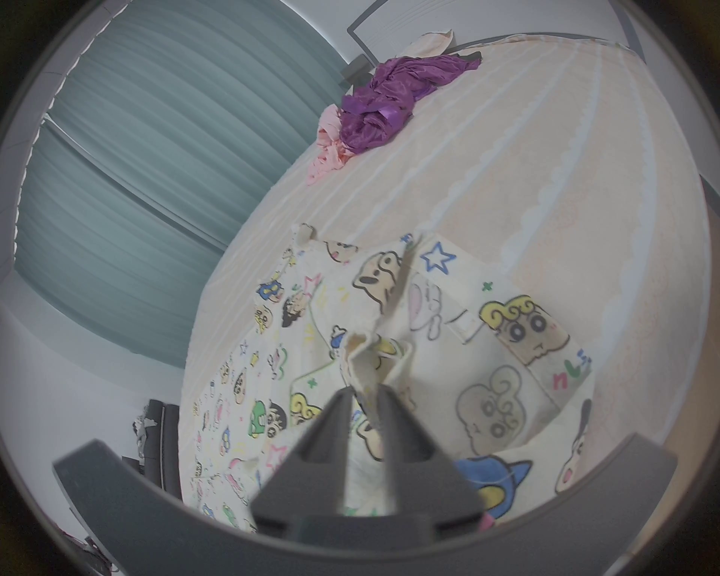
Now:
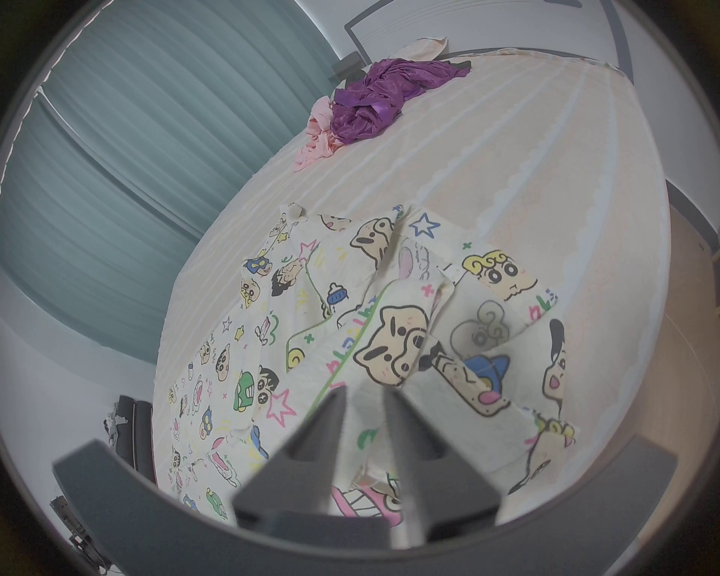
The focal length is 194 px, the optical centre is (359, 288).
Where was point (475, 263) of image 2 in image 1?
[494, 314]
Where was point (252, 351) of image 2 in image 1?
[264, 381]
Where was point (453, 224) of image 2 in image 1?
[472, 255]
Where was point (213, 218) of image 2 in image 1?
[236, 230]
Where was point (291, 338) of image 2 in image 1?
[295, 380]
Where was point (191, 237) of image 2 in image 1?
[215, 249]
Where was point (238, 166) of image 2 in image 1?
[257, 178]
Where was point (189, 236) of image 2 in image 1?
[214, 248]
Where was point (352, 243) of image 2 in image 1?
[355, 283]
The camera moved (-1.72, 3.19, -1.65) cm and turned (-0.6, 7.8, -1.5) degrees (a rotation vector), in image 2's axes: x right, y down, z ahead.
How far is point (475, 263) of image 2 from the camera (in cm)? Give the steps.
In image 1: (494, 314)
Lens distortion: too large to triangulate
Depth by eye ≈ 12.5 cm
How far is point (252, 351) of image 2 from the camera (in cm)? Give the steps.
In image 1: (264, 381)
Lens distortion: too large to triangulate
Depth by eye ≈ 20.8 cm
